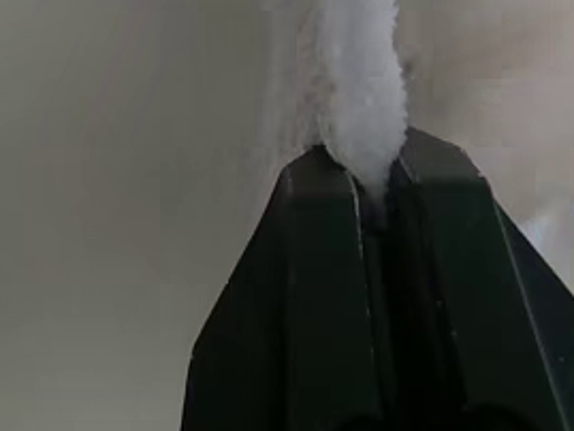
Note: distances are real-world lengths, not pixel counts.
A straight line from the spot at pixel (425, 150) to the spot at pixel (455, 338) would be 22 mm long.
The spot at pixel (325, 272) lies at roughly 67 mm from the camera.
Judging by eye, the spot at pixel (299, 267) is 67 mm from the camera.
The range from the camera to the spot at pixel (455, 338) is 62 mm.
